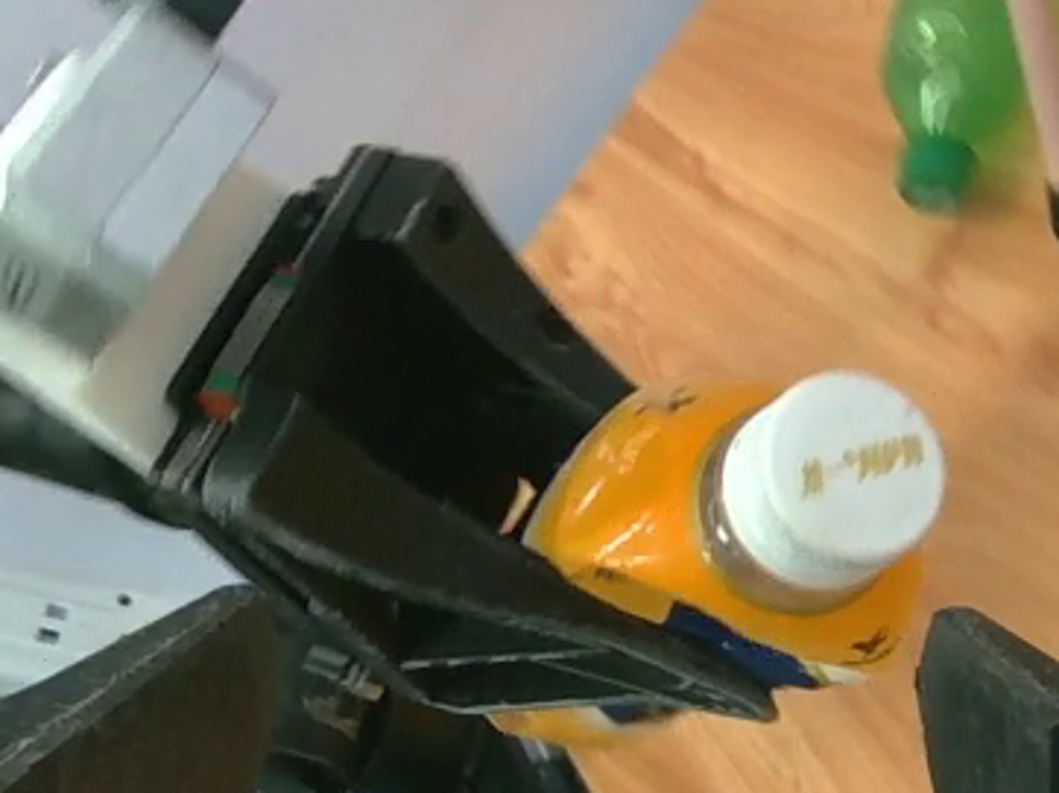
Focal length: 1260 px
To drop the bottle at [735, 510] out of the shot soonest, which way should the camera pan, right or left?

Left

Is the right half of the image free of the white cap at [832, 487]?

No

